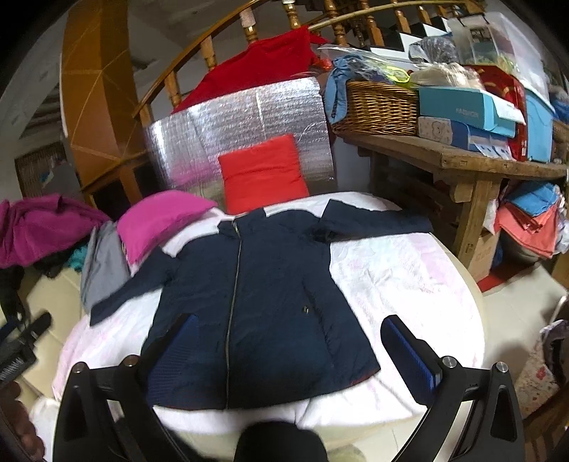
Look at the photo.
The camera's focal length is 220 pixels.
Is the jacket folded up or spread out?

Spread out flat

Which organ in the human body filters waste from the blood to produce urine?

The kidney

What depth would a depth sensor at the camera report for the spot at pixel (244, 264)? Measure in inches. Round it. Reply in plain English.

The depth at the spot at pixel (244, 264) is 24in.

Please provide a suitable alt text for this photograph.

A dark jacket laid out on a pale sheet, with cushions behind it and a cluttered wooden surface to the right.

The rough wooden bench at (458, 156) — depth? Measure in inches. Round it. Reply in plain English.

The camera sees the rough wooden bench at (458, 156) at a depth of 15in.

Tell me: the spot at pixel (389, 401) or the woven wicker basket at (380, 106), which is nearer the camera? Reply in plain English.

Between the spot at pixel (389, 401) and the woven wicker basket at (380, 106), the lens is nearest to the spot at pixel (389, 401).

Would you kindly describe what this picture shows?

The picture shows a cluttered room in which a dark zipped jacket lies on a pale sheet near red and pink cushions, beside a wooden surface holding a wicker basket and boxes, with black gripper parts visible at the edges.

